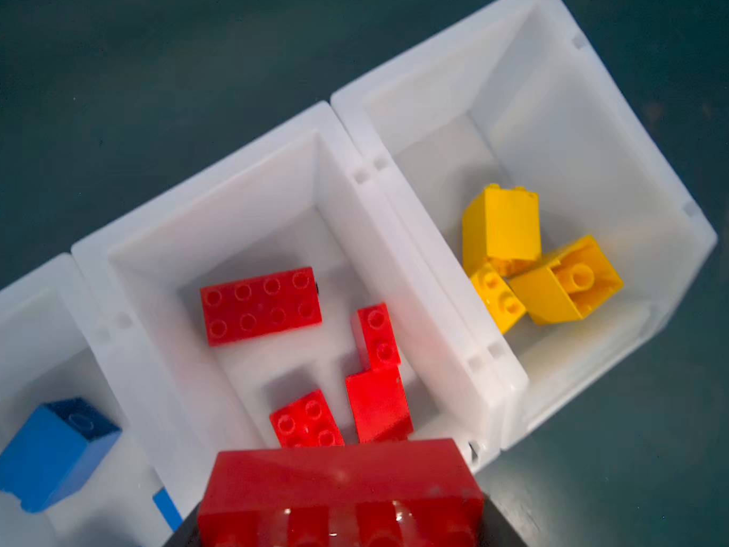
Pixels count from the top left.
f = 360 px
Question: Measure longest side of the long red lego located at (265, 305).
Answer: 6.3cm

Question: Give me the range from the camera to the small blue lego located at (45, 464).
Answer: 17.3cm

